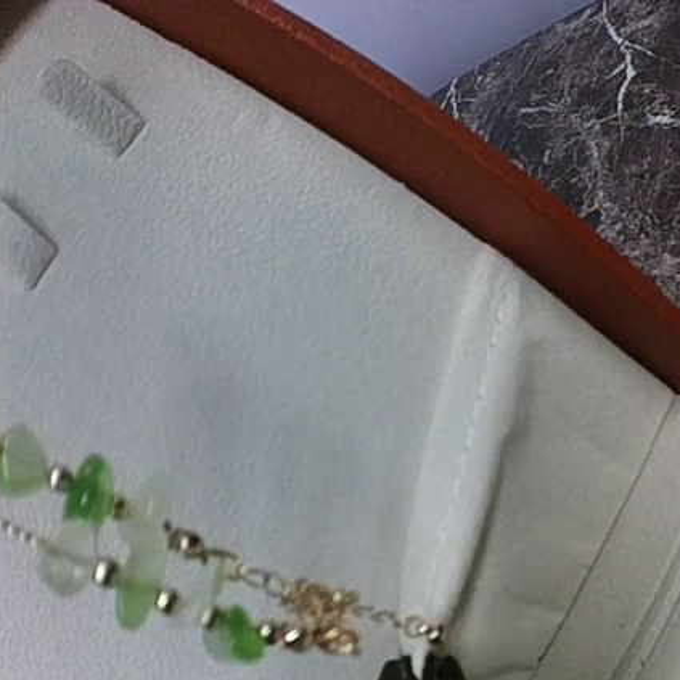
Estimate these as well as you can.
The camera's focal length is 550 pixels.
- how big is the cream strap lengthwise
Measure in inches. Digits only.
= 2.7
